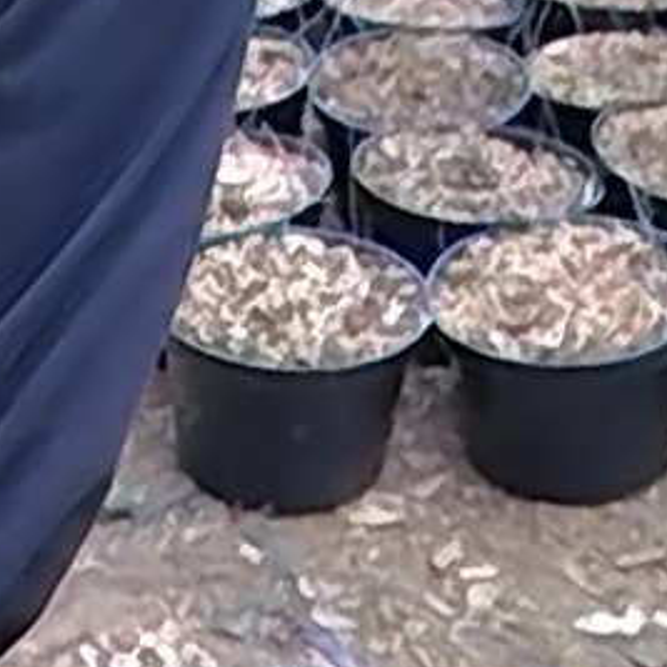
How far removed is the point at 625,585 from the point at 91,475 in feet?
1.273

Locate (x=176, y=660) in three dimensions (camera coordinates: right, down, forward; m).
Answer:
(-0.074, 0.153, 0.782)

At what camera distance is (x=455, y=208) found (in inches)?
37.55

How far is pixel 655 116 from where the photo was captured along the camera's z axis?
1.044 meters

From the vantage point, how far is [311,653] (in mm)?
785

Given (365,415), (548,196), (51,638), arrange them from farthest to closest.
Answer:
(548,196) > (365,415) > (51,638)

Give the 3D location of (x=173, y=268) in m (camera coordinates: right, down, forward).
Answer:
(-0.051, -0.021, 0.520)

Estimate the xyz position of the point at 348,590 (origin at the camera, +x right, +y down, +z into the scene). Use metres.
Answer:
(0.007, 0.127, 0.826)

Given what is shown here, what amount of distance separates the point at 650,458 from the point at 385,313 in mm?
164

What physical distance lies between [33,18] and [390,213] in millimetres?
522

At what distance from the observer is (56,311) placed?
1.609 ft

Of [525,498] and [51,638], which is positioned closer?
[51,638]

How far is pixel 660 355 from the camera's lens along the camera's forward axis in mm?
833

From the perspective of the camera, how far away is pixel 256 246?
0.907 meters

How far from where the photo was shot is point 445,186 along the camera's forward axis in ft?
3.210

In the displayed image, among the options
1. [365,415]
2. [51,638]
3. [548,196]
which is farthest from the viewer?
[548,196]

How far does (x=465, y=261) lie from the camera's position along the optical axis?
908 mm

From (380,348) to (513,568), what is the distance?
0.130m

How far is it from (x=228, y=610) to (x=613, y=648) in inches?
7.22

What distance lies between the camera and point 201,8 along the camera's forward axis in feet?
1.553

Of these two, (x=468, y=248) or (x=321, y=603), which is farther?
(x=468, y=248)

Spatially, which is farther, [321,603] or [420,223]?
[420,223]

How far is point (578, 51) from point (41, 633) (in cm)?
59.0
